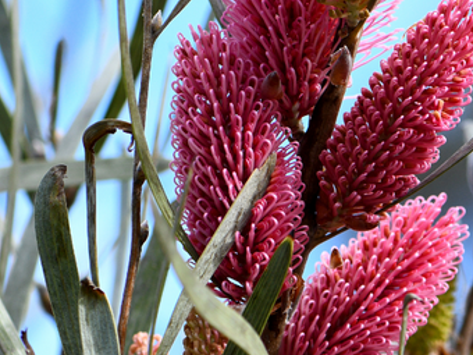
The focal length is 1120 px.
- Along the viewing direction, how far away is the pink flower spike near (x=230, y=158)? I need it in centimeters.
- Roughly 21.0 cm from the viewpoint.
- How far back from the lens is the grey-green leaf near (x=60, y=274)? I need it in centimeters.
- Roughly 20.7 cm.
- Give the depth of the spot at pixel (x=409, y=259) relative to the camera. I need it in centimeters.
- Roughly 22.5 cm.
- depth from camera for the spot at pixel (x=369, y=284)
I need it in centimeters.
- Estimated at 22.0 cm.
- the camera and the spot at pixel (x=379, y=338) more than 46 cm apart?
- No.
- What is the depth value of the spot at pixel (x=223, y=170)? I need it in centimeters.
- Close to 20.9 cm.
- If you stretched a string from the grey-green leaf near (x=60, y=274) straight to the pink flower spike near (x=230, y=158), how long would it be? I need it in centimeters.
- It's about 3.8 cm.
